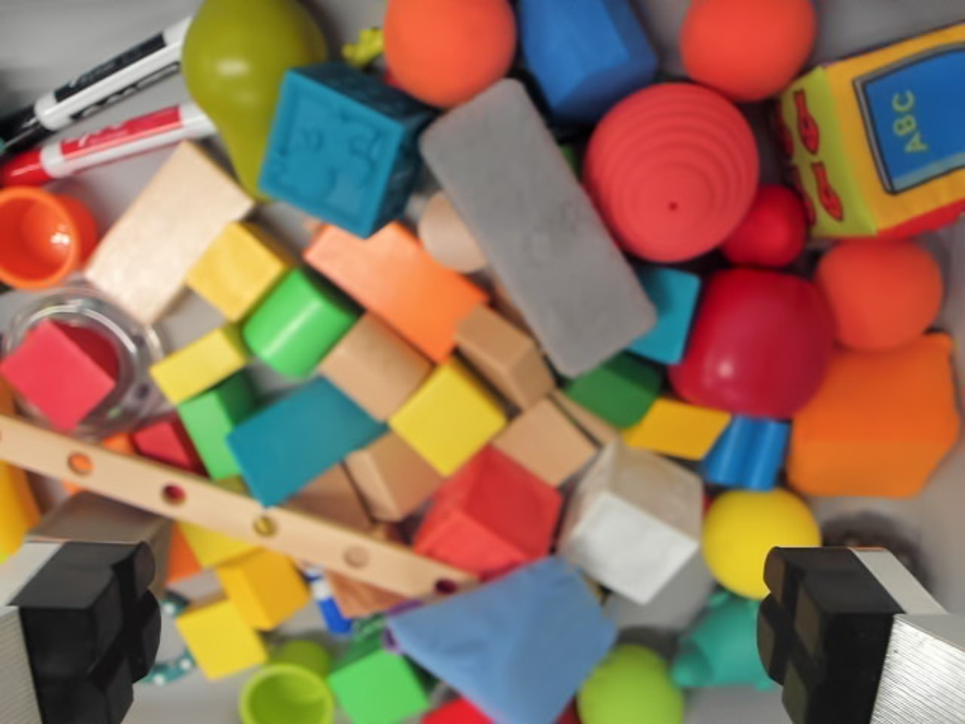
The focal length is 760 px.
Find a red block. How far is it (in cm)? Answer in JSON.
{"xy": [490, 521], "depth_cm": 39.4}
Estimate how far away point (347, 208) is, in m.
0.342
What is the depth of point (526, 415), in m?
0.422
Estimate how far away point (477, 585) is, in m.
0.405
